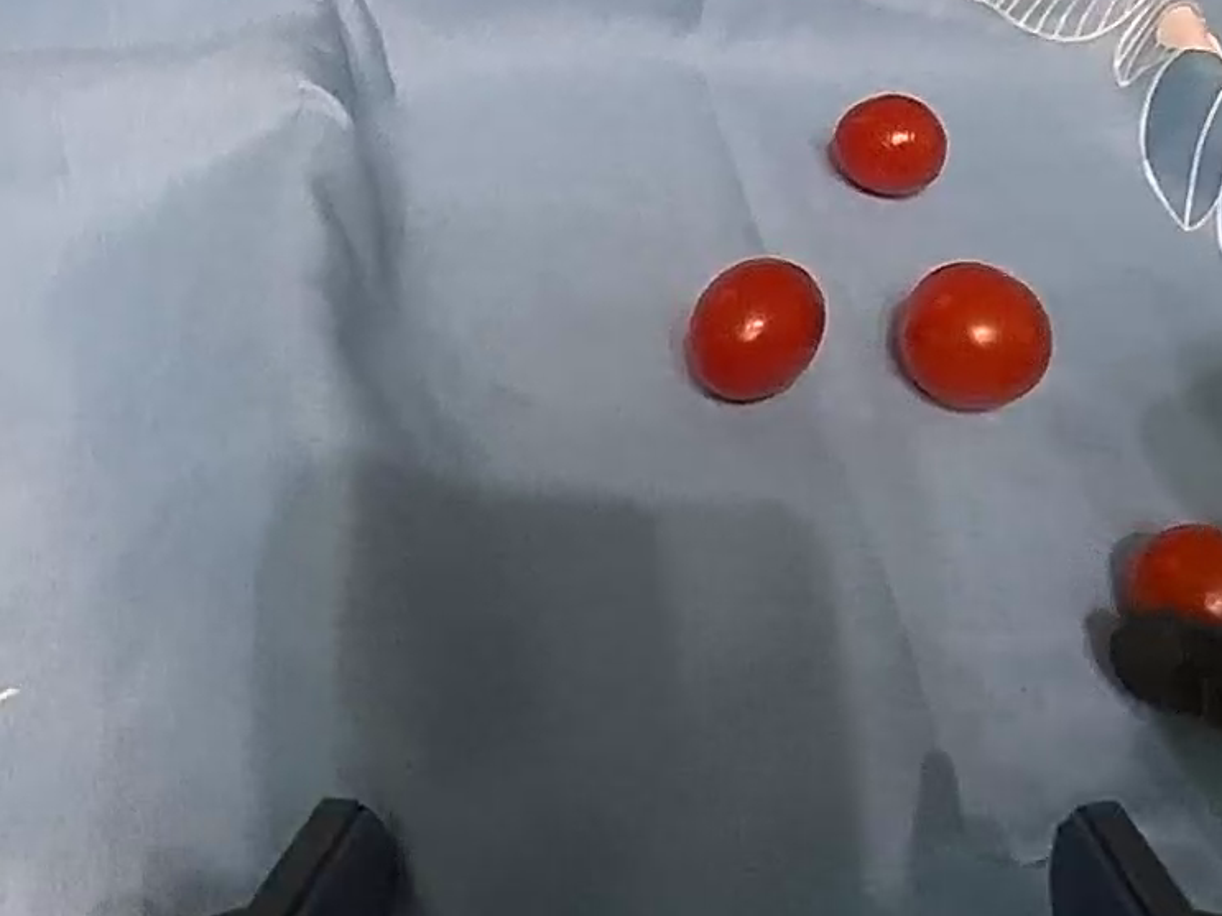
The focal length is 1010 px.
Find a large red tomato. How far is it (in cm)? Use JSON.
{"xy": [972, 333], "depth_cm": 19.6}
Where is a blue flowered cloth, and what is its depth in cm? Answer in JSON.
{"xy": [68, 369], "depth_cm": 16.1}
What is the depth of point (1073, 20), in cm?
29.4
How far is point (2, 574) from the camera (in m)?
0.142
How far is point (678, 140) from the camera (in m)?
0.238
